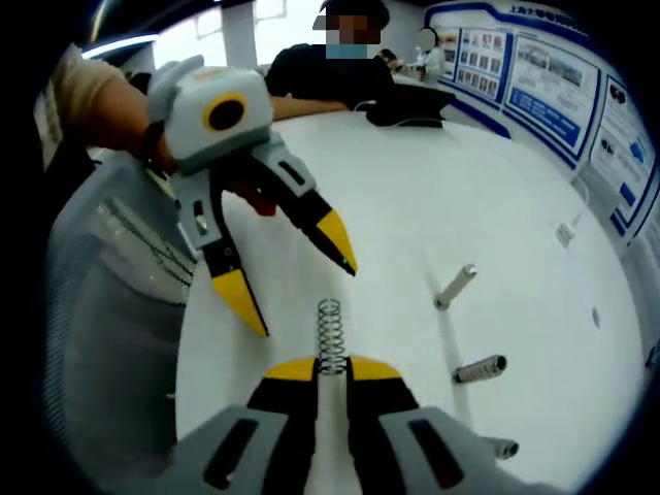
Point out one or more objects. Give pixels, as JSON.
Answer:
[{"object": "coiled wire spring", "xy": [330, 332]}]

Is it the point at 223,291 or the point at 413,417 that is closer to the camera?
the point at 413,417

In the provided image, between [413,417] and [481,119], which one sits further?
[481,119]

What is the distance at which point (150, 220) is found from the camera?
0.577ft

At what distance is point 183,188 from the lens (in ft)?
0.39

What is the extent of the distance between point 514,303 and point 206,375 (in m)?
0.32

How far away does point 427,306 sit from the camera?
0.601 feet

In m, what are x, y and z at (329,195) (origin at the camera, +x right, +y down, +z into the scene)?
(-0.006, -0.079, 0.279)

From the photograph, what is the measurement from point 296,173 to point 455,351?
19.8cm

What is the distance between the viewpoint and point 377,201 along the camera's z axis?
0.27 meters

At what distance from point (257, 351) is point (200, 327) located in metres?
0.06

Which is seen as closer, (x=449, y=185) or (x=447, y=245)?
(x=447, y=245)

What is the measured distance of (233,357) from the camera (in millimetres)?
154

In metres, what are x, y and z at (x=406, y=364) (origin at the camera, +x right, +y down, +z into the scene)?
(0.059, 0.089, 0.153)

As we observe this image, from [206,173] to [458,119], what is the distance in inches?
148.18

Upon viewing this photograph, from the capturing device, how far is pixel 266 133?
0.443 ft

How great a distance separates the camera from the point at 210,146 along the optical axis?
10.8cm

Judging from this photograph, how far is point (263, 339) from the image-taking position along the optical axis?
0.17 meters
